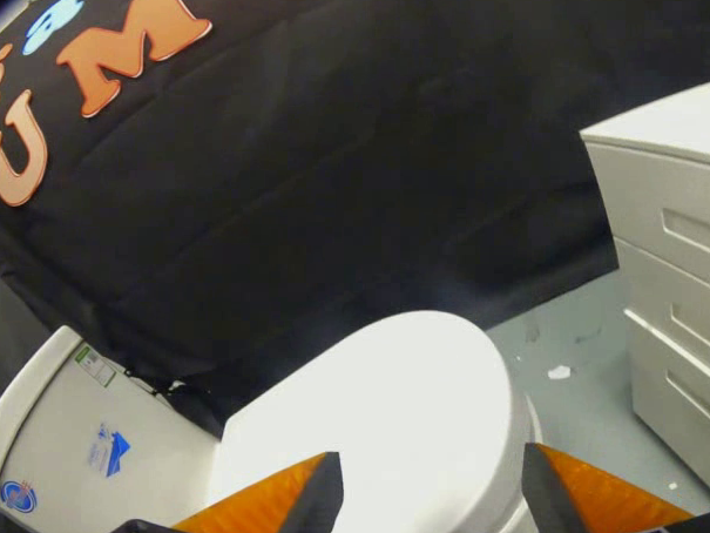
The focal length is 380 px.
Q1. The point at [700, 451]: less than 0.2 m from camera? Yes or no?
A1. no

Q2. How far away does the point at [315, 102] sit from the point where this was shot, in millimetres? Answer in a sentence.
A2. The point at [315, 102] appears at a camera distance of 831 mm.

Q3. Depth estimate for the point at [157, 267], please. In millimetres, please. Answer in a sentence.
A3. The point at [157, 267] is at a depth of 993 mm.

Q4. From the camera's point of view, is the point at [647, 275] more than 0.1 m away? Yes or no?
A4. yes

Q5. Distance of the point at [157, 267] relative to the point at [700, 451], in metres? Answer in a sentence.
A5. Going straight from the point at [700, 451] to the point at [157, 267] covers 1.28 m.

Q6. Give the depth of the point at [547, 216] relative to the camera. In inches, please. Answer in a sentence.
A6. The depth of the point at [547, 216] is 39 in.

